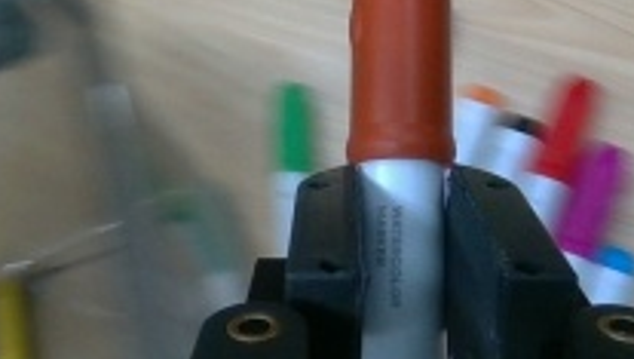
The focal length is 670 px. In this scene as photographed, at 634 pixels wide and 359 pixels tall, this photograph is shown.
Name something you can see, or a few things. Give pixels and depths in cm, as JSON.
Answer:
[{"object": "orange-red cap", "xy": [399, 13], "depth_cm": 10.7}]

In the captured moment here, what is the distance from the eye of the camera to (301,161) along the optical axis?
0.290m

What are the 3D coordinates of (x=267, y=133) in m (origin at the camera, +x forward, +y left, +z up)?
(0.314, 0.023, 0.021)

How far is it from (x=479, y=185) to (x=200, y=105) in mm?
253

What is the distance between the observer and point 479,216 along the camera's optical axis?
0.287ft

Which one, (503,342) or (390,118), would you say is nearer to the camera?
(503,342)

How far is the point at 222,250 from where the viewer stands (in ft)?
0.976

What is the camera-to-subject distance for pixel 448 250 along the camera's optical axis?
102 millimetres

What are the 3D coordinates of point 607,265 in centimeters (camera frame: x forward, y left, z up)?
(23.1, -10.3, -3.0)

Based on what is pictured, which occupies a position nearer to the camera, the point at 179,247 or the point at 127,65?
the point at 179,247

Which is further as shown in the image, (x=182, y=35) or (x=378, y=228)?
(x=182, y=35)

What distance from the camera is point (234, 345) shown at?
71 millimetres

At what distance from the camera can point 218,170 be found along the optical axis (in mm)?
315

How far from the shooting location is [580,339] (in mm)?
71

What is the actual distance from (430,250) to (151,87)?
27.4cm

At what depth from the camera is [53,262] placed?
12.79 inches

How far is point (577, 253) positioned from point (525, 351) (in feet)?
0.570
